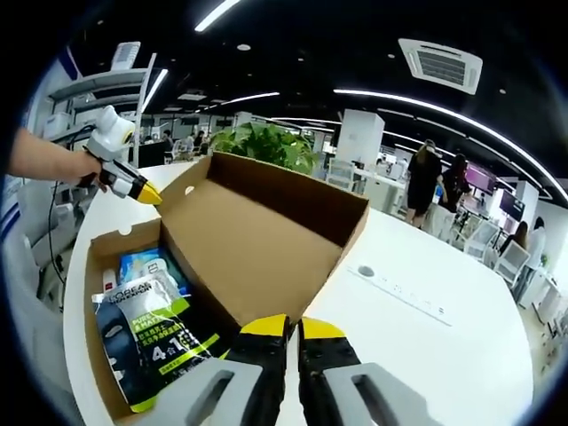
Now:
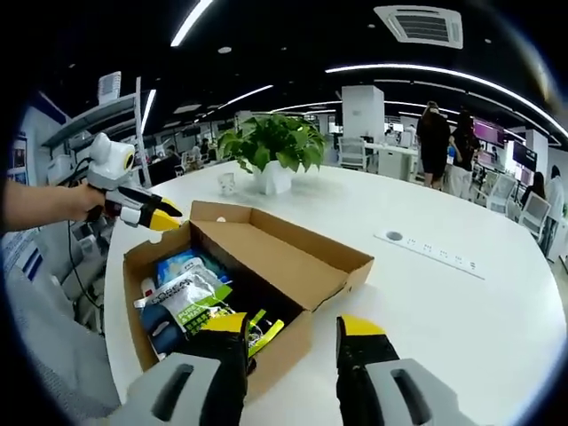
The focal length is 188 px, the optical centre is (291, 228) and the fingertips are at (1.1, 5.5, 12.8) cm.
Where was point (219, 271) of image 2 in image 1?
[181, 280]
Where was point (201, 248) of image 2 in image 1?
[167, 250]
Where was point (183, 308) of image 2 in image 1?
[138, 315]
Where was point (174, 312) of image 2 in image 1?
[129, 317]
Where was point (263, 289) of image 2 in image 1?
[216, 312]
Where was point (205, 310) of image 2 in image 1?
[160, 322]
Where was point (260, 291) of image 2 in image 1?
[214, 314]
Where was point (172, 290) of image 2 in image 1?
[130, 292]
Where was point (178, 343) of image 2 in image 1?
[130, 350]
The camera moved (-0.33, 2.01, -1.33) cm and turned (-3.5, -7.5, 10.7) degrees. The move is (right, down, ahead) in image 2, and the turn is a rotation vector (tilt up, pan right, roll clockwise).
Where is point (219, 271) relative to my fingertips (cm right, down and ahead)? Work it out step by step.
In image 1: (181, 280)
Lens distortion: too large to triangulate
Depth by eye: about 26.4 cm
Right of the camera: about -10.9 cm
Down from the camera: about 6.5 cm
From the fingertips = (right, down, depth) - fingertips = (-10.9, 6.5, 26.4) - (1.1, 5.5, 12.8) = (-12.0, 1.0, 13.6) cm
If I closed now, would that point be between the fingertips? no
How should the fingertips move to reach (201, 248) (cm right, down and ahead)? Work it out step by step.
In image 1: (167, 250)
Lens distortion: too large to triangulate
Depth by eye: about 32.0 cm
Right of the camera: about -17.0 cm
Down from the camera: about 3.8 cm
From the fingertips = (right, down, depth) - fingertips = (-17.0, 3.8, 32.0) - (1.1, 5.5, 12.8) = (-18.1, -1.7, 19.2) cm
If I closed now, would that point be between the fingertips? no
